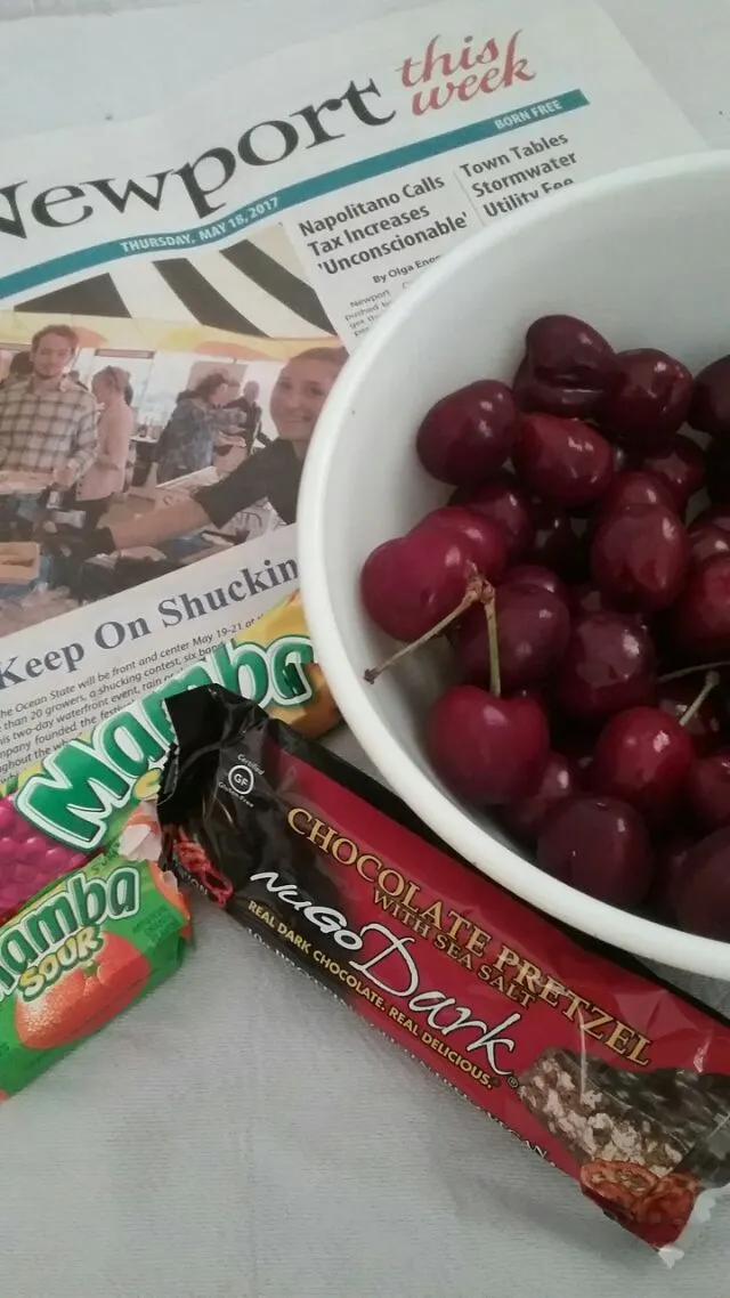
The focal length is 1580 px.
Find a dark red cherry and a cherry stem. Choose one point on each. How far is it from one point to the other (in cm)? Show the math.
Dark red cherry: at (486, 744), depth ≈ 29.5 cm
Cherry stem: at (436, 631), depth ≈ 30.3 cm
Offset in the image plane ≈ 2.3 cm
Depth offset = 30.3 - 29.5 = 0.8 cm
Total distance = sqrt(offset in the image plane^2 + depth offset^2) = sqrt(2.3^2 + 0.8^2) = 2.4 cm
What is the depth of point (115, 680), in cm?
38.2
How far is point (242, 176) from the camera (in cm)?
45.2
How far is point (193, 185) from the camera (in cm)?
45.1
